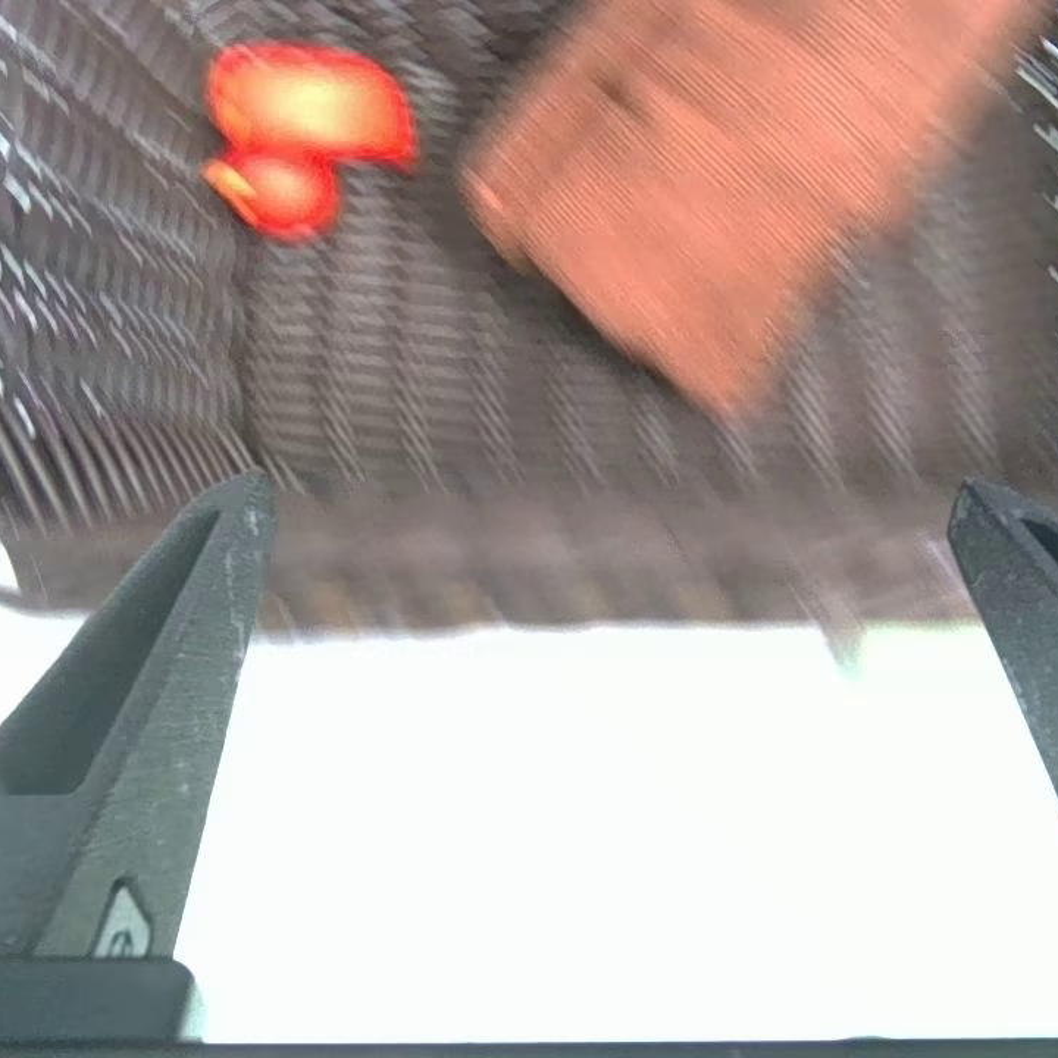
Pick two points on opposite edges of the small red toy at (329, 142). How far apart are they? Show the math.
Actual size ≈ 5.4 cm
Opposite edges: (224, 140), (417, 144)
Apparent size = √((417 − 224)² + (144 − 140)²) = 193 px
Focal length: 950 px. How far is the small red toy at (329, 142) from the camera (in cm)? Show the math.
Depth = focal length × actual size ÷ apparent size = 950 × 5.4 ÷ 193 = 26.6 cm
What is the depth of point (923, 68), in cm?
21.0
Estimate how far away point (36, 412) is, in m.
0.198
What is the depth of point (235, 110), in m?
0.262
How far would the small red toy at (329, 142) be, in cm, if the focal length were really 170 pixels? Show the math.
Depth = focal length × actual size ÷ apparent size = 170 × 5.4 ÷ 193 = 4.8 cm
